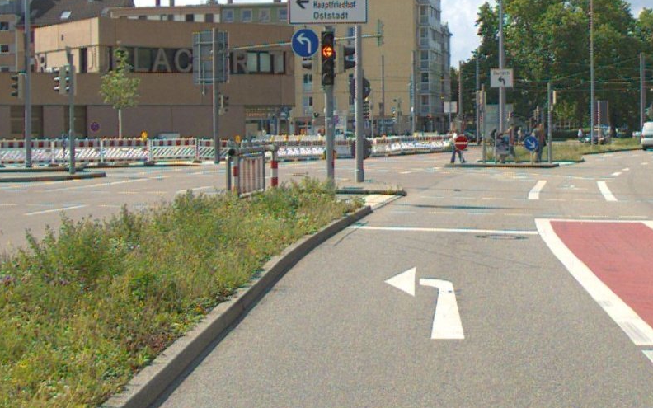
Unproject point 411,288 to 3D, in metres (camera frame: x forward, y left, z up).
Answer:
(12.78, -0.82, -0.77)

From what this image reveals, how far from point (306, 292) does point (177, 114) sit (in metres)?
65.7

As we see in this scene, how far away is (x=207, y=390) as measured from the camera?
788 centimetres

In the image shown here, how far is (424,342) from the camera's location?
967 cm

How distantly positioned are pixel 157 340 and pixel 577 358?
111 inches

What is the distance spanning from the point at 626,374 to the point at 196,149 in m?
56.9

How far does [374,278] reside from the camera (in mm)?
13654

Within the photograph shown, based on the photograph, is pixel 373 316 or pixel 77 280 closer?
pixel 77 280

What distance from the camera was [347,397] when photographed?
25.0 ft

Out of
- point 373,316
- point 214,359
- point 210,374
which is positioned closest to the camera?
point 210,374

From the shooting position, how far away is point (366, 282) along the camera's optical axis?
1327 centimetres

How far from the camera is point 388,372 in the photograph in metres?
8.43

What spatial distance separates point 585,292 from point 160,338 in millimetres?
5031

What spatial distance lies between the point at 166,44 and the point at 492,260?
6299 cm

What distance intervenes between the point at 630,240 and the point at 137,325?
11171mm

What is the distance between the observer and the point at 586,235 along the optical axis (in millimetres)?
19543

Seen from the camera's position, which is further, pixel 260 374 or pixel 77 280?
pixel 77 280

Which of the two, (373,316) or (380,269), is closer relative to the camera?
(373,316)

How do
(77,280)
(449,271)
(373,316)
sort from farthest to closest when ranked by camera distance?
(449,271) → (373,316) → (77,280)

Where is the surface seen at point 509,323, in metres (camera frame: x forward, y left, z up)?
(10.61, -1.46, -0.91)

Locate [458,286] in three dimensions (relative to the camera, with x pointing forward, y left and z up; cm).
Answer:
(1291, -129, -76)

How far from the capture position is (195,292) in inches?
434

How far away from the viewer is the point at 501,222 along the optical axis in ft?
73.2
